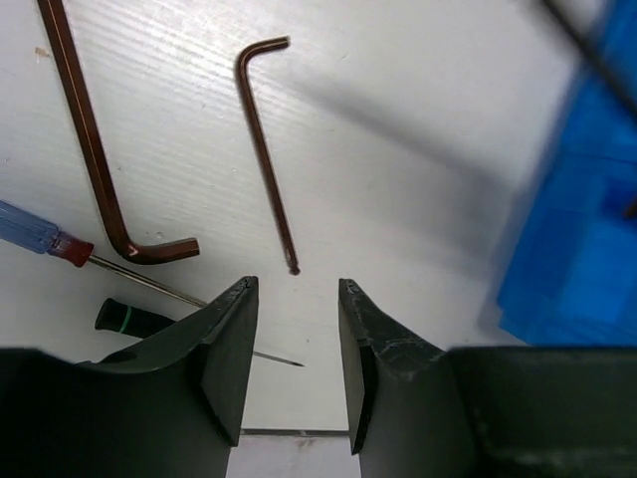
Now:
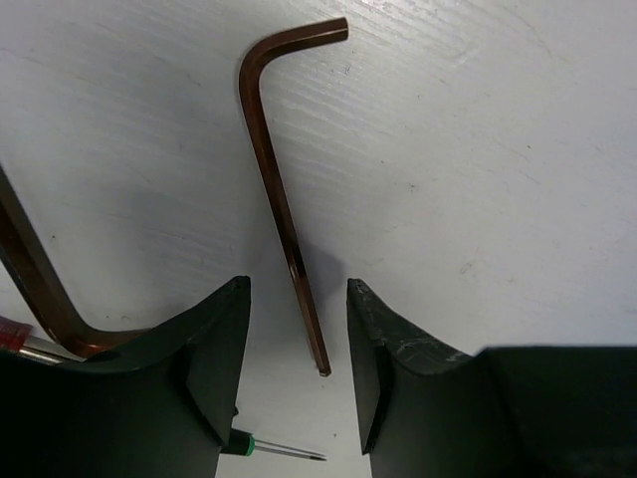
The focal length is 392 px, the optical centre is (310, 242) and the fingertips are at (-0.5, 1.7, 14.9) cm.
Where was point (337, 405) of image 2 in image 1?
[307, 308]
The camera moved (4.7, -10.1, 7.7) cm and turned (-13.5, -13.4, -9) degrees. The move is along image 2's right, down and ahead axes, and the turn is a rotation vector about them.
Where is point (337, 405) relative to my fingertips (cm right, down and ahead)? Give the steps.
Match in image 1: (307, 308)
Lens distortion: small
With the camera's turn undone = (307, 308) rotated by (13.5, 13.4, 9) degrees = (397, 221)
Shift in y = 221 − 405 = -184 px
Pixels from centre = 221 − 242 = -21 px
Depth = (focal length × move down − pixels from centre × move ahead) / shift = (392 × (-10.1) − (-21) × 7.7) / (-184) = (-3959.2 − (-161.7)) / (-184) = -3797.5 / (-184) = 20.6 cm
Right of the camera = (x − centre x) × depth / focal length = (337 − 310) × 20.6 / 392 = 1.4 cm
Down from the camera = (y − centre y) × depth / focal length = (405 − 242) × 20.6 / 392 = 8.6 cm
From the fingertips = (right, down, depth) − fingertips = (1.4, 8.6, 20.6) − (-0.5, 1.7, 14.9) = (1.9, 6.9, 5.7) cm
Would the fingertips close on that exact spot? no
